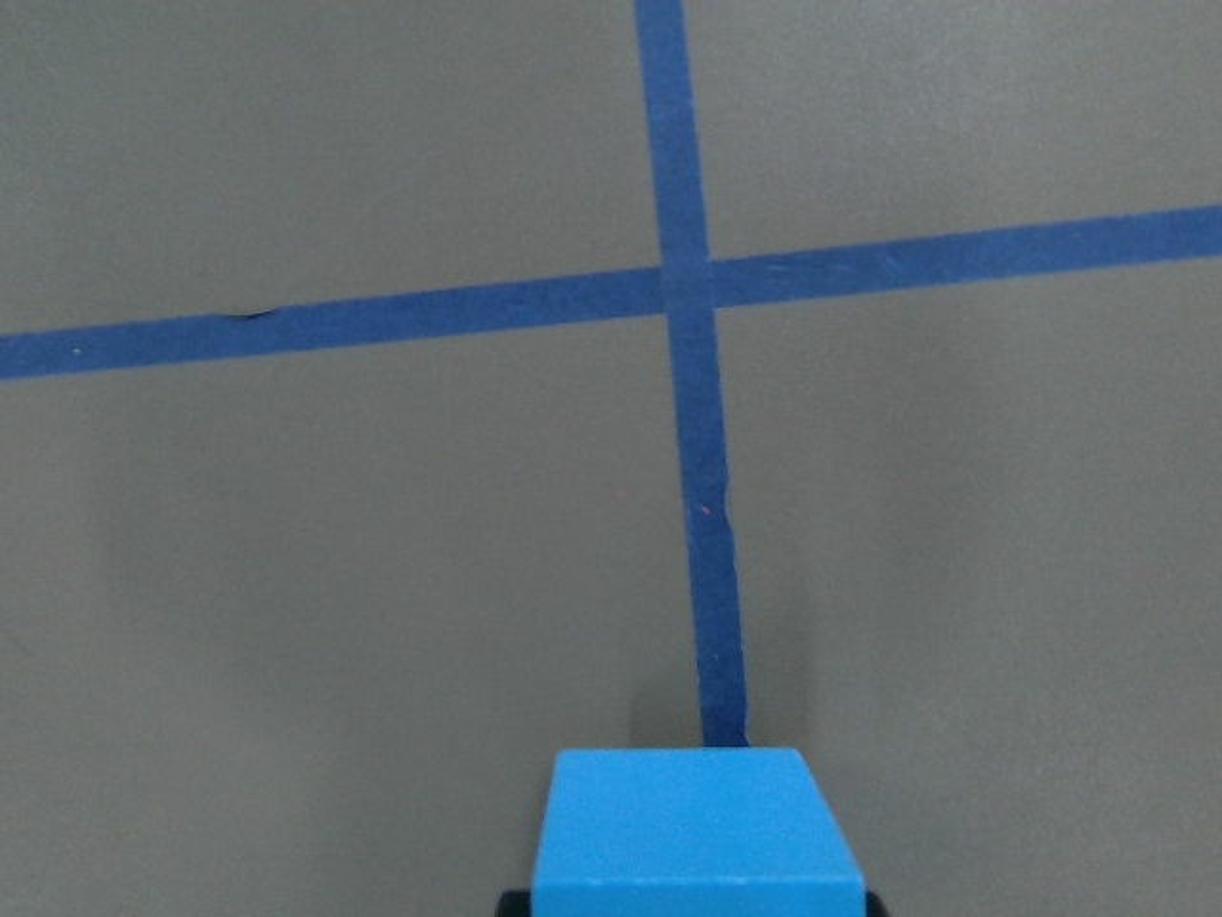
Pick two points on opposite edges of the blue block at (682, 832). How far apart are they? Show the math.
Actual size ~ 4.5 cm
Edges: (543, 832), (841, 832)
Apparent size = 841 - 543 = 298 px
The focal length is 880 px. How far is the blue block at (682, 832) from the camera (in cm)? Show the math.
Distance = focal length * actual size / apparent size = 880 * 4.5 / 298 = 13.3 cm
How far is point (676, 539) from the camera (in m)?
0.18
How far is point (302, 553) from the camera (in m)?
0.19
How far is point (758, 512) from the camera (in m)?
0.18
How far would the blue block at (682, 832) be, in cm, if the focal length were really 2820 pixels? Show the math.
Distance = focal length * actual size / apparent size = 2820 * 4.5 / 298 = 42.6 cm
